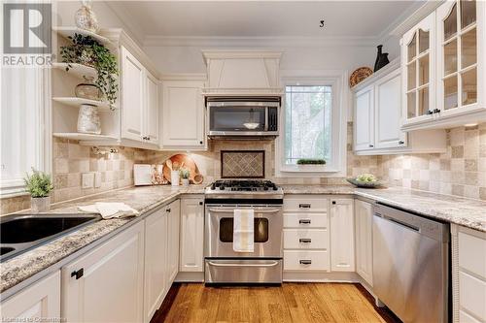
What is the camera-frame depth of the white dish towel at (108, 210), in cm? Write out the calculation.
Edges: (79, 210), (137, 210)
True size parallel to the image plane ~ 32.6 cm
Apparent size = 137 - 79 = 58 px
Focal length ~ 250 px
Distance = focal length * true size / apparent size = 250 * 32.6 / 58 = 140.5 cm
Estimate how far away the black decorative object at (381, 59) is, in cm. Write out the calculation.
Edges: (380, 44), (375, 71)
True size parallel to the image plane ~ 30.4 cm
Apparent size = sqrt((380 - 375)**2 + (71 - 44)**2) = 27 px
Distance = focal length * true size / apparent size = 250 * 30.4 / 27 = 281.5 cm
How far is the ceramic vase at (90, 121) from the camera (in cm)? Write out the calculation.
Edges: (88, 104), (88, 133)
True size parallel to the image plane ~ 20.3 cm
Apparent size = 133 - 104 = 29 px
Distance = focal length * true size / apparent size = 250 * 20.3 / 29 = 175.0 cm
